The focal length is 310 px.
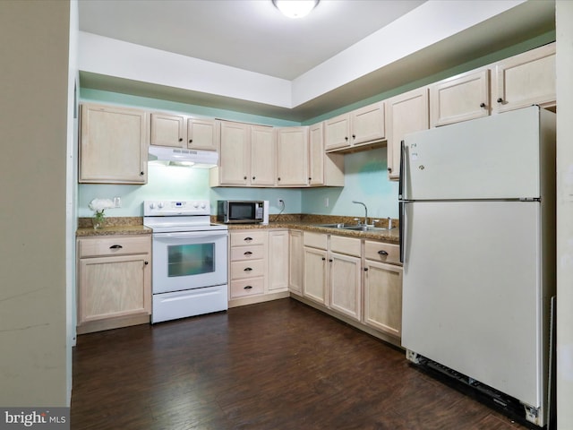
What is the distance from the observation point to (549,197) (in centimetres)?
167

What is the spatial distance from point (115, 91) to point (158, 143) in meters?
0.77

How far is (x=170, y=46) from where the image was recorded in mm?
3148

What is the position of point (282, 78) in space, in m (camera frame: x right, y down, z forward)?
(-0.05, -1.73, 3.96)

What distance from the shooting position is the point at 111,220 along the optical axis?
341 cm

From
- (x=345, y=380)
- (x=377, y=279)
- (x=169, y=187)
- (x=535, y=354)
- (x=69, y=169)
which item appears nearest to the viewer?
(x=69, y=169)

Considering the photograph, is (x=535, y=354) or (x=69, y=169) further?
(x=535, y=354)

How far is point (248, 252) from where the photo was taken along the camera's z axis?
11.8ft

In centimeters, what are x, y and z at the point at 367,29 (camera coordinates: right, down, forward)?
(73, -168, 282)

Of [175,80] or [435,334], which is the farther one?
[175,80]

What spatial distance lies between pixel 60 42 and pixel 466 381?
269cm

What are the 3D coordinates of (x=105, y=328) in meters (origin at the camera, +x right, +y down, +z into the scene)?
(-1.69, 1.06, 2.91)

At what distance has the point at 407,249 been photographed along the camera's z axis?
88.4 inches

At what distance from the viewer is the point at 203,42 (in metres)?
3.07

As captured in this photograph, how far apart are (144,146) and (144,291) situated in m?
1.50

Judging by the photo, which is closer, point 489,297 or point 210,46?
point 489,297

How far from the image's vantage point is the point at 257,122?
4.39m

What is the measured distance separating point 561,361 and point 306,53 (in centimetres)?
319

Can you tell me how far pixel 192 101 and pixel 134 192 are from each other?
1.28 metres

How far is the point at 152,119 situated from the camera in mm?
3338

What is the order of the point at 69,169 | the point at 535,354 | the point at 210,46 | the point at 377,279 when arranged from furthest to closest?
the point at 210,46 → the point at 377,279 → the point at 535,354 → the point at 69,169

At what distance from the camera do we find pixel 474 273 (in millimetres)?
1863

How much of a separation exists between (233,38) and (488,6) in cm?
209
